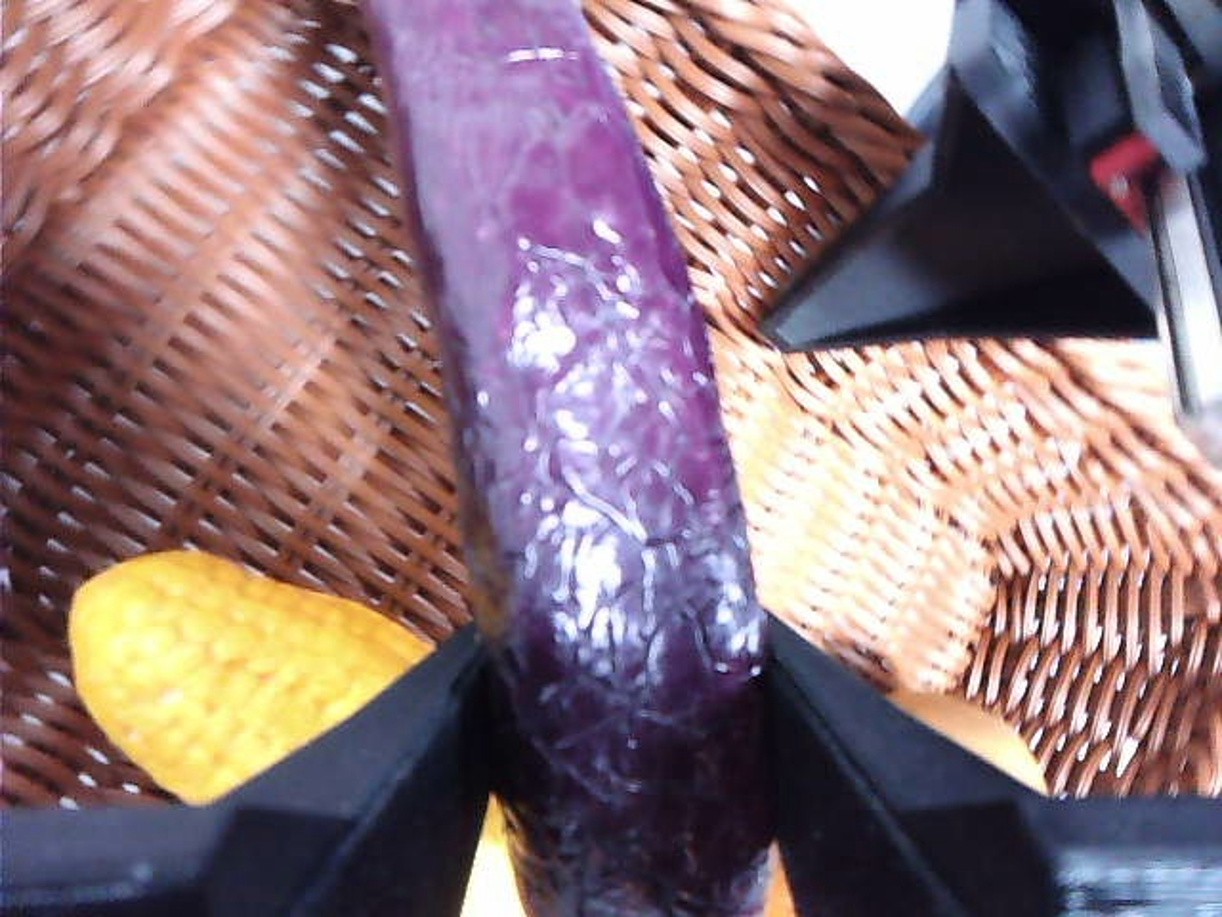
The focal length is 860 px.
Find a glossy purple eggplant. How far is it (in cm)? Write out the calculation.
Location: (590, 478)
Edges: (461, 476), (722, 429)
Size in pixels = √((722 - 461)² + (476 - 429)²) = 265 px
Physical size ≈ 2.8 cm
Depth = focal length · physical size / size in pixels = 860 · 2.8 / 265 = 9.1 cm
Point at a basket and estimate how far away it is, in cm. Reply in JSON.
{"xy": [230, 289], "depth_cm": 19.3}
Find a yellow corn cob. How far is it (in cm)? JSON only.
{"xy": [210, 671], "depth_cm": 15.7}
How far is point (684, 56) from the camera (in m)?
0.195
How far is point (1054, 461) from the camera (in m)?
0.218
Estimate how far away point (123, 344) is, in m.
0.184
